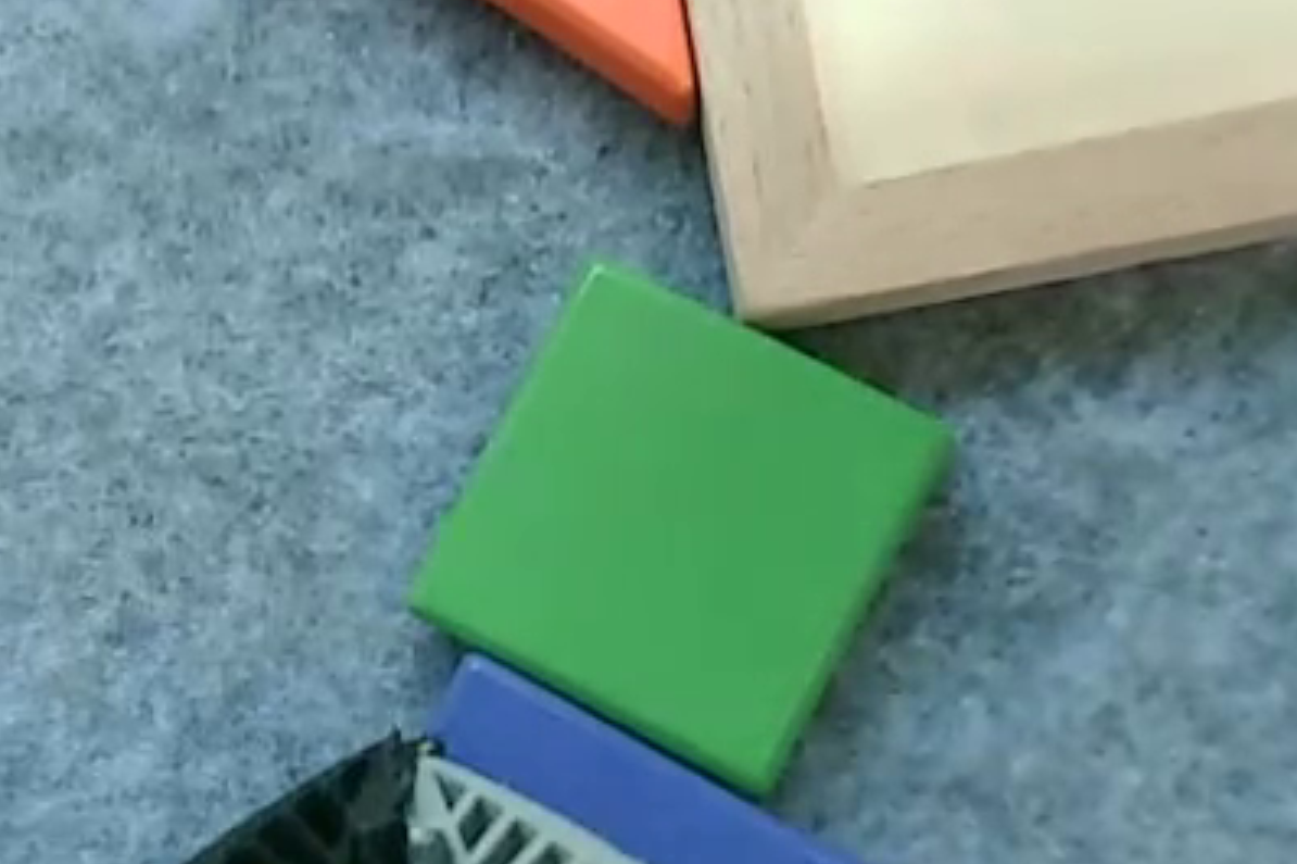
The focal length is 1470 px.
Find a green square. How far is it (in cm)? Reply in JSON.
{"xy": [676, 526], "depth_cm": 12.5}
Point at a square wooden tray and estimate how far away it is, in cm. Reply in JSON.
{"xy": [1024, 37], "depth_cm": 13.1}
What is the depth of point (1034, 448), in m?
0.131
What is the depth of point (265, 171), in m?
0.142
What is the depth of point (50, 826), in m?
0.141
